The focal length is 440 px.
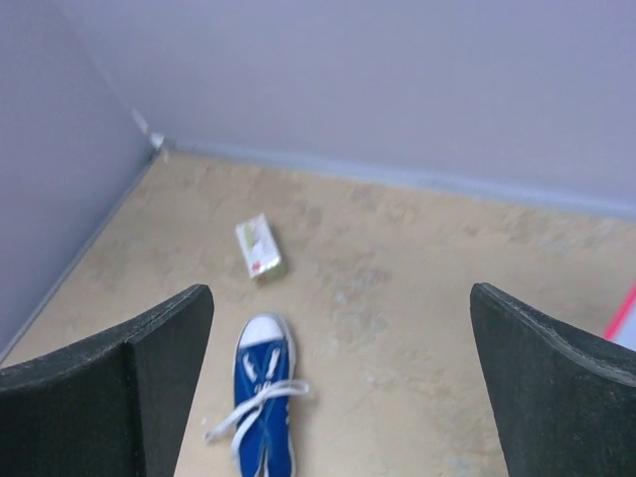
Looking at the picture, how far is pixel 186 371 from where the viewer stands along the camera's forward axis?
0.126 m

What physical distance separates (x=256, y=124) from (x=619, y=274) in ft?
2.198

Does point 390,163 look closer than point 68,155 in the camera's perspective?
Yes

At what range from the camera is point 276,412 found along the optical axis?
566mm

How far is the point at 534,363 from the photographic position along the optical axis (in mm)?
97

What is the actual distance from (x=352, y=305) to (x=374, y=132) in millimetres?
298

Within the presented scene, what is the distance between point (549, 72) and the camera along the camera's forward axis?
545 mm

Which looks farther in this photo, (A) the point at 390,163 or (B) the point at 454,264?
(A) the point at 390,163

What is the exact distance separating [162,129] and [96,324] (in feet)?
1.511

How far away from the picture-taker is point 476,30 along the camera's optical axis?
54.3cm

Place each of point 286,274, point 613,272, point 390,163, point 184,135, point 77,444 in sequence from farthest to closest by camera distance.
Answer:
point 184,135
point 390,163
point 286,274
point 613,272
point 77,444

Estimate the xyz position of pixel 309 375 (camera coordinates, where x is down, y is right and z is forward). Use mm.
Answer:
(198, -12, 634)

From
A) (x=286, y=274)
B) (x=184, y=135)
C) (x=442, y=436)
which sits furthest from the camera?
(x=184, y=135)

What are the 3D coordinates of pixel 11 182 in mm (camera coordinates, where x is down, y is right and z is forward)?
(-98, -538, 803)

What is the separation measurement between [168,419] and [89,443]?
3.5 cm

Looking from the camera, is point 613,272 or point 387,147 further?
point 387,147

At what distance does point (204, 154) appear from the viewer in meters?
0.980

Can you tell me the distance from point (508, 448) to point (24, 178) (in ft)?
3.052

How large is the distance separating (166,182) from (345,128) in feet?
1.373

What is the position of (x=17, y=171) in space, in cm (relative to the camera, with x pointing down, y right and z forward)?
(-11.8, -53.2, 80.9)

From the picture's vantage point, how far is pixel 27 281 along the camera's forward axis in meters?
0.859

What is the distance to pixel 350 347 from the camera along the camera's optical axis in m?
0.642

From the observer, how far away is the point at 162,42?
31.05 inches
